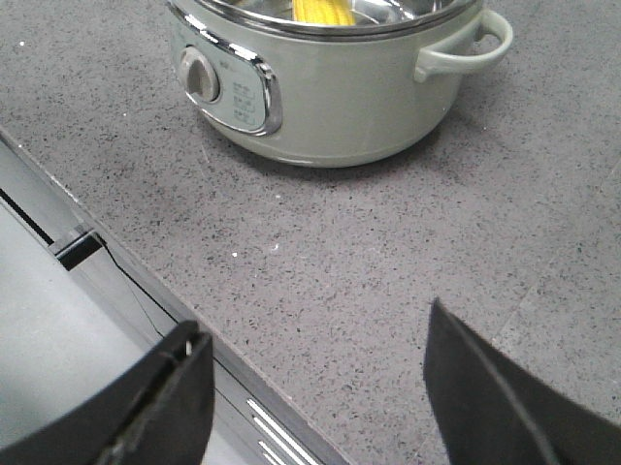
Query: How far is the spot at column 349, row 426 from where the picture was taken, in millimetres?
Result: Its depth is about 290mm.
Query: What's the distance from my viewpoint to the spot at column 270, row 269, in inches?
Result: Its depth is about 13.8in.
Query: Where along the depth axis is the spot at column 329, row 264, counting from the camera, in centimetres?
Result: Its depth is about 35.3cm.
